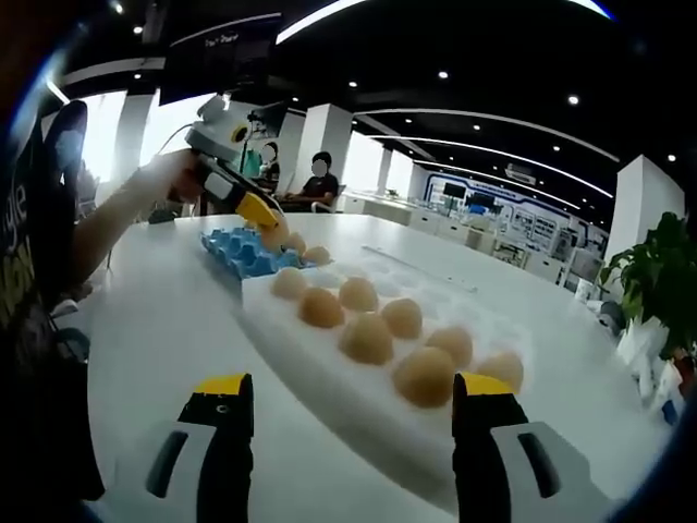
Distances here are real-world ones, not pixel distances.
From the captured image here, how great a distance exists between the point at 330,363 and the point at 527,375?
0.18m

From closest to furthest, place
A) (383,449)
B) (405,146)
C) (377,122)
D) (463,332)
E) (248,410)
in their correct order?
(248,410), (383,449), (463,332), (377,122), (405,146)

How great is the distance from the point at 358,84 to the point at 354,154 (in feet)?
7.81

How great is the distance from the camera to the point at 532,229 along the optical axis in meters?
5.14

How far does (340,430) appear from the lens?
128 mm

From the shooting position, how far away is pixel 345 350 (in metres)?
0.16

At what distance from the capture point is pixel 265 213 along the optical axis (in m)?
0.23

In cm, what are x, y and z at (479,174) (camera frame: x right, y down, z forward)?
(385.9, -290.9, 579.5)

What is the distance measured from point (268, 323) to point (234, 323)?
2.10 inches

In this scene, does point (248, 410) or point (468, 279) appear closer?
point (248, 410)

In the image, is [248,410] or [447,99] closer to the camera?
[248,410]

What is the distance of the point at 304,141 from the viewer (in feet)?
14.12

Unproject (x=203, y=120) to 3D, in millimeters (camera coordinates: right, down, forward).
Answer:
(-193, -194, 202)

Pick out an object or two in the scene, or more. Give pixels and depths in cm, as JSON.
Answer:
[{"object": "white tray", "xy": [327, 376], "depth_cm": 14.5}]

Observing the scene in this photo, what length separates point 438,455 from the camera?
0.299 feet

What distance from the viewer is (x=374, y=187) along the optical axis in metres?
6.18

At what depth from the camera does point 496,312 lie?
353 mm

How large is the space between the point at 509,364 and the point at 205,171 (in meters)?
0.36
